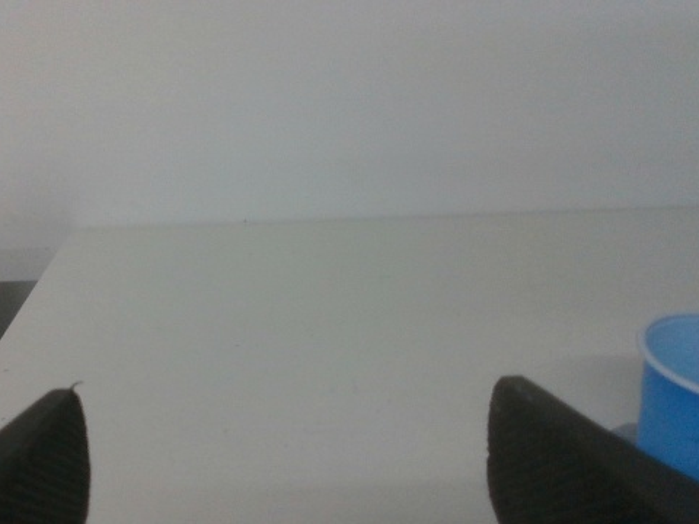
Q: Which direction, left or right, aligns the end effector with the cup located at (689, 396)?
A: right
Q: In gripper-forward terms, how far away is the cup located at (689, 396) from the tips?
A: ~0.134 meters
